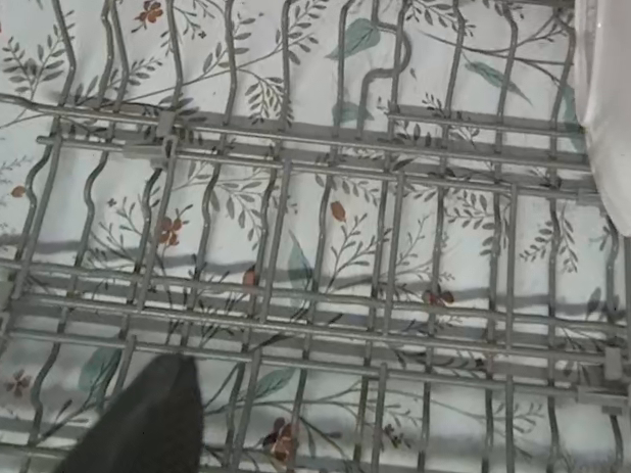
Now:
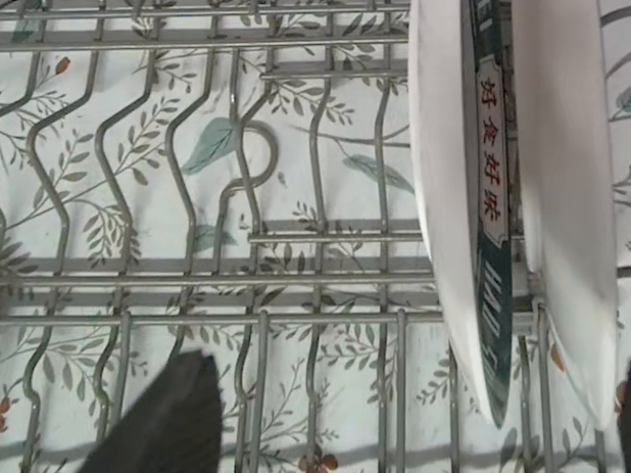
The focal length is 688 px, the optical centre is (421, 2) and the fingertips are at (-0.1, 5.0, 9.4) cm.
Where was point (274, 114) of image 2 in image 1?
[408, 21]
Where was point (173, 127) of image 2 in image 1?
[322, 21]
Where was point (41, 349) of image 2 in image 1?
[211, 183]
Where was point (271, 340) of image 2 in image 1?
[401, 198]
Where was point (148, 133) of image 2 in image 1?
[301, 23]
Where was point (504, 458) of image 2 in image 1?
[590, 309]
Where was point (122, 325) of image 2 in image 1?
[279, 172]
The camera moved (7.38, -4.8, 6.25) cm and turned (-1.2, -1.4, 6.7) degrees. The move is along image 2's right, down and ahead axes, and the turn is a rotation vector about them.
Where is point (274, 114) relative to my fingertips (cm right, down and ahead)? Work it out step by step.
Same point in image 1: (408, 21)
Lens distortion: small
Corrected for the turn = (408, 21) rotated by (1.2, 1.4, -6.7) degrees = (426, 7)
Parallax in x = 426 − 274 = 152 px
Pixels from centre = 426 − 421 = 5 px
Depth = (focal length × move right − pixels from centre × move ahead) ÷ parallax = (688 × 7.38 − 5 × 6.25) ÷ 152 = (5077.44 − 31.25) ÷ 152 = 5046.19 ÷ 152 = 33.2 cm
Right of the camera ≈ -7.1 cm
Down from the camera ≈ 5.1 cm
From the fingertips = (right, down, depth) − fingertips = (-7.1, 5.1, 33.2) − (-0.1, 5.0, 9.4) = (-7.0, 0.1, 23.8) cm
Between the fingers? no
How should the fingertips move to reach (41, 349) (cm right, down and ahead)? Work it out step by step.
Same point in image 1: (211, 183)
Lens distortion: small
Corrected for the turn = (211, 183) rotated by (1.2, 1.4, -6.7) degrees = (252, 188)
Parallax in x = 252 − 41 = 211 px
Pixels from centre = 252 − 421 = -169 px
Depth = (focal length × move right − pixels from centre × move ahead) ÷ parallax = (688 × 7.38 − (-169) × 6.25) ÷ 211 = (5077.44 − (-1056.25)) ÷ 211 = 6133.69 ÷ 211 = 29.1 cm
Right of the camera ≈ -16.2 cm
Down from the camera ≈ 13.8 cm
From the fingertips = (right, down, depth) − fingertips = (-16.2, 13.8, 29.1) − (-0.1, 5.0, 9.4) = (-16.1, 8.8, 19.7) cm
Between the fingers? no
